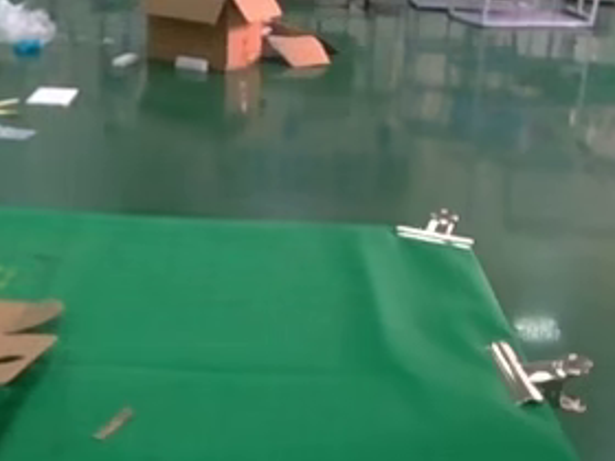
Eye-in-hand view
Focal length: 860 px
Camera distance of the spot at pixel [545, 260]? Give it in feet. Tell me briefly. Maybe 8.9 ft.
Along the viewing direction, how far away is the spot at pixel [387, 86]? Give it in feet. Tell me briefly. Approximately 14.6 ft.
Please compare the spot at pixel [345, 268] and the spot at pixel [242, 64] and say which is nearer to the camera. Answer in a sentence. The closer one is the spot at pixel [345, 268].
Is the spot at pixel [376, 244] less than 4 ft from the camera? Yes.
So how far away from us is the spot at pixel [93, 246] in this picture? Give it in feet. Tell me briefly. Roughly 2.6 ft from the viewpoint.
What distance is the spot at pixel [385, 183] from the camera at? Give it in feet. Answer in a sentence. Its depth is about 10.5 ft.
